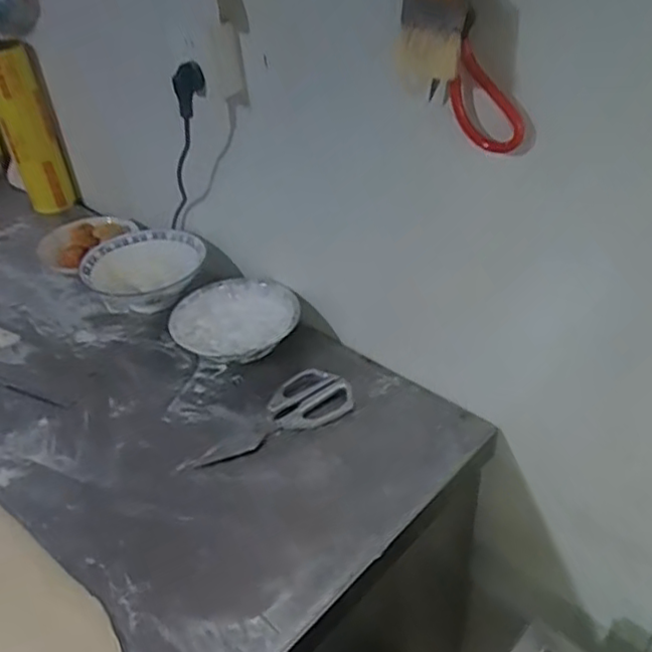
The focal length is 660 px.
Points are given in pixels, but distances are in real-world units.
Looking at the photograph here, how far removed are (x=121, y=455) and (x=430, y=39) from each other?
57.9cm

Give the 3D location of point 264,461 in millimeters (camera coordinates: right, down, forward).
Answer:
(-74, 161, 790)

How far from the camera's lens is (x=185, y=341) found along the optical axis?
935mm

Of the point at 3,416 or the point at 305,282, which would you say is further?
the point at 305,282

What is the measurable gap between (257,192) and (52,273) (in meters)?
0.36

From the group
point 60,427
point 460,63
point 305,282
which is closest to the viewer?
point 460,63

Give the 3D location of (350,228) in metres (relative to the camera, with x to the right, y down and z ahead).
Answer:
(0.039, -0.156, 1.063)

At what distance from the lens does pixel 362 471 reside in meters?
0.76

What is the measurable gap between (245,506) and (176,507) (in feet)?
0.25

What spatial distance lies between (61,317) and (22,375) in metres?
0.14

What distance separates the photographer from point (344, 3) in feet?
3.00

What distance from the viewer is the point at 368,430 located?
2.676 feet

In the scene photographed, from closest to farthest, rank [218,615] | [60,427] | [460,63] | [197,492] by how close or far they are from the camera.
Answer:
[460,63], [218,615], [197,492], [60,427]

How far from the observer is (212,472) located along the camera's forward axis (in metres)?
0.78

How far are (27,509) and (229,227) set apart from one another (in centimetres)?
50.8

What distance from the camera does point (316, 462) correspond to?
0.78 metres

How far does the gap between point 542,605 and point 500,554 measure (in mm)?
92

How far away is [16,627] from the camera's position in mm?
638

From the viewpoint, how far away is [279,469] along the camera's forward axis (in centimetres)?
77.9

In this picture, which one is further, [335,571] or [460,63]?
[335,571]

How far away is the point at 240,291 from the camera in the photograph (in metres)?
1.01

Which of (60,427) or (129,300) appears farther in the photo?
(129,300)

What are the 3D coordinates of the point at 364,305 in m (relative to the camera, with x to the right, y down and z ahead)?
(0.065, -0.035, 1.112)
